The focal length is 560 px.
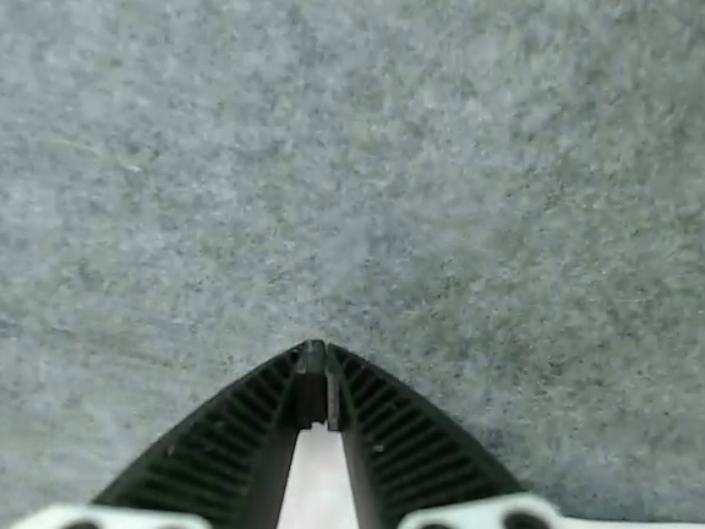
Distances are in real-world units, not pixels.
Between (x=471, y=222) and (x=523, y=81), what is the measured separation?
0.104 feet

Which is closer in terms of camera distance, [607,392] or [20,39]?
[20,39]

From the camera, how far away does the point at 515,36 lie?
11.6 centimetres

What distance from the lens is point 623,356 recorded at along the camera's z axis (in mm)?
133

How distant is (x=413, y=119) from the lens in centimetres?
11.9

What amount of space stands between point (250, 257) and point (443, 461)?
63 millimetres

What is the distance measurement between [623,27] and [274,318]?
9.8 cm

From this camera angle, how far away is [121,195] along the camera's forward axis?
0.123 metres

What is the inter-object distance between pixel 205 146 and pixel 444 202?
2.13 inches

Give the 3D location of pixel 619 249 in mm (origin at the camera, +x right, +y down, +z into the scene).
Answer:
(60, -3, 127)

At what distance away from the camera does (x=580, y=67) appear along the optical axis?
0.386ft

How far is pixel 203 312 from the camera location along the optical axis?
0.427 ft

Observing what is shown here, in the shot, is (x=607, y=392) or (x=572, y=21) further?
(x=607, y=392)

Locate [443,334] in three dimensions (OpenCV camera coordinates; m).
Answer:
(0.021, 0.016, 0.132)

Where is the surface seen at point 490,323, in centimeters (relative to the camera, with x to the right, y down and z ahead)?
(3.2, 1.4, 13.1)

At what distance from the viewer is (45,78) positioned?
11.7cm

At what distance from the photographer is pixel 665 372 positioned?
0.441ft

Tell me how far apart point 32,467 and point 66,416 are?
0.058 ft

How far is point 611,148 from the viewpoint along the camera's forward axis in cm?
12.1
